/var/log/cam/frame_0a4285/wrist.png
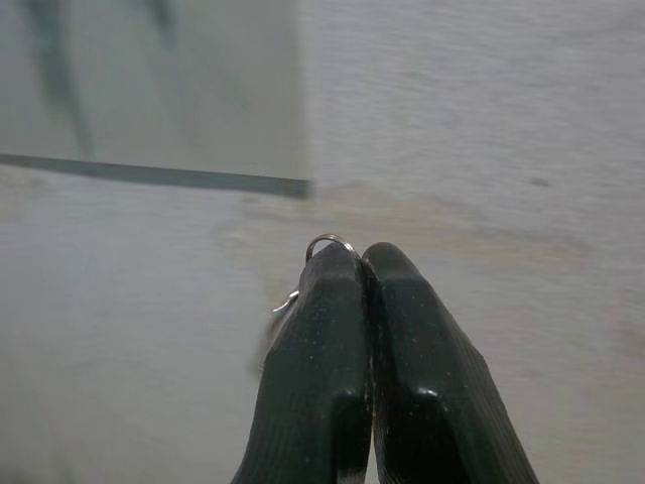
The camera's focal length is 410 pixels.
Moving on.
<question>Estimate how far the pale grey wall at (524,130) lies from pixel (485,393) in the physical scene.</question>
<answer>11.5 centimetres</answer>
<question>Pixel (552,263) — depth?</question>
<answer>16.4 centimetres</answer>
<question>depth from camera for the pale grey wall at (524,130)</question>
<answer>14.5 centimetres</answer>
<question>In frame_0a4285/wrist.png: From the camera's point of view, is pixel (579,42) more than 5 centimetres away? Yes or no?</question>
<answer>yes</answer>
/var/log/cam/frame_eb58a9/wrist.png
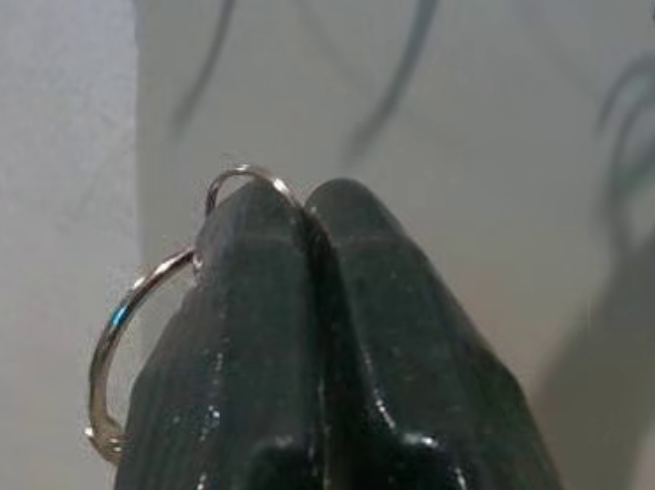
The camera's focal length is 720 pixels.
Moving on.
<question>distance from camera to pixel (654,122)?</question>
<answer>13.3 centimetres</answer>
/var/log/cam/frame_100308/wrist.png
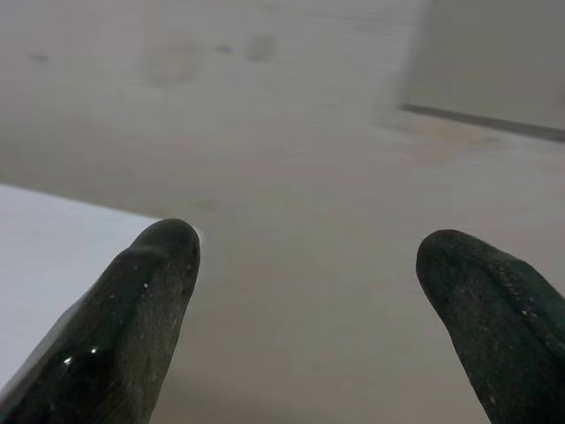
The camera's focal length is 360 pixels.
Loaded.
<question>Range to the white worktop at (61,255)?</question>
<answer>28.3 centimetres</answer>
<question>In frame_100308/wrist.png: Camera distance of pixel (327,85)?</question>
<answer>35.8 centimetres</answer>
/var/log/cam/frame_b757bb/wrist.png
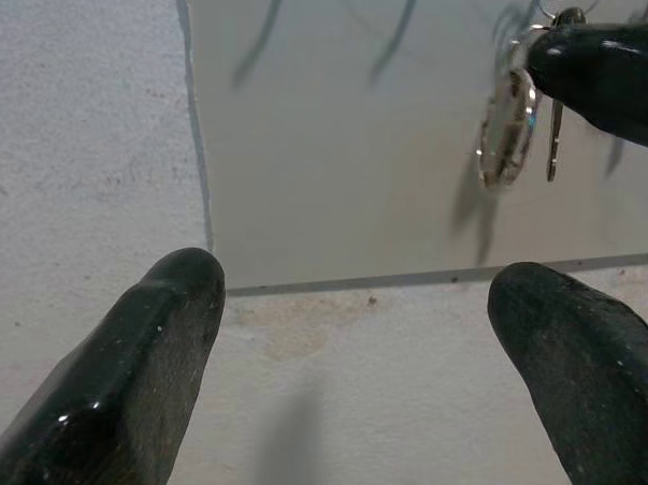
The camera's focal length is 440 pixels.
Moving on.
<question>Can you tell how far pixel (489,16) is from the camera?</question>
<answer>20.5 centimetres</answer>
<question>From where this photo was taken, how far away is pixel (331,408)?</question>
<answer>29.6 centimetres</answer>
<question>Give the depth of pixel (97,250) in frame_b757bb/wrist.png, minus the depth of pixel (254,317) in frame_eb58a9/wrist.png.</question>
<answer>16.4 centimetres</answer>
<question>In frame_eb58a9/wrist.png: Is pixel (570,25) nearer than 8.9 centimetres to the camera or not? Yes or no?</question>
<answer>no</answer>
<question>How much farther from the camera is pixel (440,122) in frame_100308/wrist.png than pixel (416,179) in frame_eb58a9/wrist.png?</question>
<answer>18.1 centimetres</answer>
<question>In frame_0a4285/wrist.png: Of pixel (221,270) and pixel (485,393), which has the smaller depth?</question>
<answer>pixel (485,393)</answer>
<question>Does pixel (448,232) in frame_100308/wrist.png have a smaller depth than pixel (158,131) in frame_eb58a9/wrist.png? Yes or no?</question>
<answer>yes</answer>
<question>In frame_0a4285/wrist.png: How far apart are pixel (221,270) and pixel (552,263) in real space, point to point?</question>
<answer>16.7 centimetres</answer>
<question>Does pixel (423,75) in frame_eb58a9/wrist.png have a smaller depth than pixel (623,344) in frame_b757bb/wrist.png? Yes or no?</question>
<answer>no</answer>
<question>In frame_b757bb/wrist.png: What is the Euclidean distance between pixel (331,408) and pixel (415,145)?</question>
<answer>18.2 centimetres</answer>
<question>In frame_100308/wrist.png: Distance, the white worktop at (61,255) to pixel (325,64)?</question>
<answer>28.7 centimetres</answer>
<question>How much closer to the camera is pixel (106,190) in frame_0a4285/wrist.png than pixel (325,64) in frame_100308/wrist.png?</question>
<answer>11.5 centimetres</answer>
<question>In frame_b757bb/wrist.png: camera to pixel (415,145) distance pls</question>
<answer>22.5 centimetres</answer>
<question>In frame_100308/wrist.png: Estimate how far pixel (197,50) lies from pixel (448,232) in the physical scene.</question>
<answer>35.2 centimetres</answer>
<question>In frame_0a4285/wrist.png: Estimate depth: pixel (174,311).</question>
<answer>26.8 centimetres</answer>
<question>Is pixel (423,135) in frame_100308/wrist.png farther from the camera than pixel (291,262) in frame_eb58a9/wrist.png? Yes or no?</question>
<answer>yes</answer>
